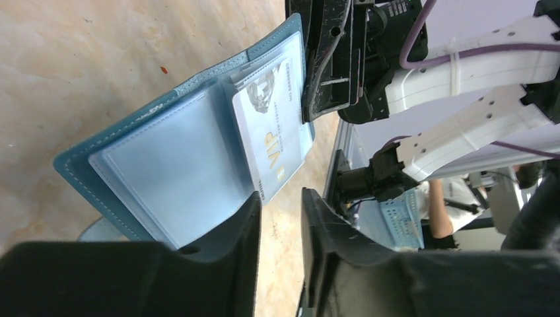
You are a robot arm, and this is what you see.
1. Is the card holder at (x=72, y=166) on the gripper's right or left side?
a. right b. left
b
